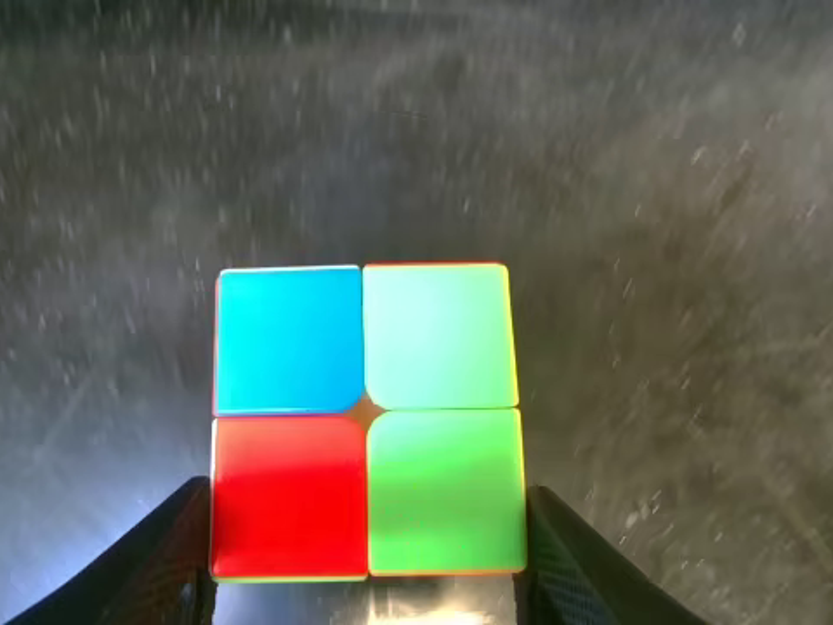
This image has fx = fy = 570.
For my lab report, what is the width of the colour cube at pixel 389,497?
4.7 centimetres
Give me the depth of the coloured cube at pixel 438,335.
9.0 centimetres
Would you mind estimating how wide the coloured cube at pixel 438,335 is?
2.3 centimetres
Could you estimate how far the colour cube at pixel 389,497 is from the camera?
8.5 centimetres
